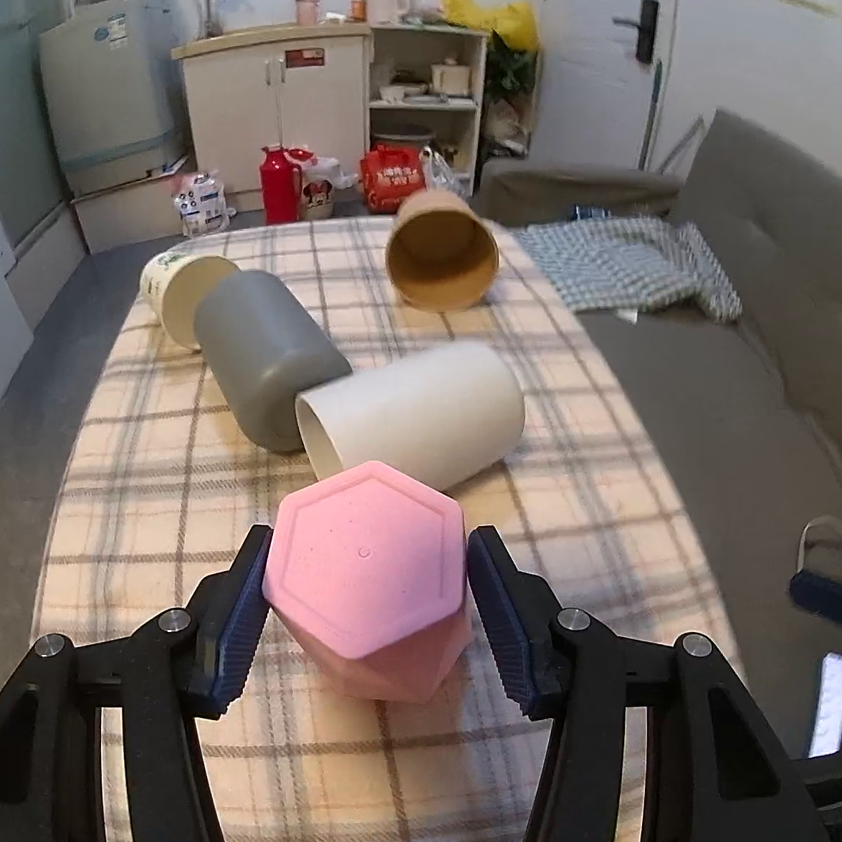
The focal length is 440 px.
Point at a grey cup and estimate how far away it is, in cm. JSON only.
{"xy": [266, 352], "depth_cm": 21.9}
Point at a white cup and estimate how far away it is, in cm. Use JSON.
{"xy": [442, 413], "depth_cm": 19.5}
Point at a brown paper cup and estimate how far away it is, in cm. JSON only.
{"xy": [442, 258], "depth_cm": 39.4}
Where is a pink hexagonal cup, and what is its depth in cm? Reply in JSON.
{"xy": [366, 552], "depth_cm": 10.3}
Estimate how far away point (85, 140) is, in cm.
118.4
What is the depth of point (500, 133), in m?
1.721
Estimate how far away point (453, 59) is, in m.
1.426
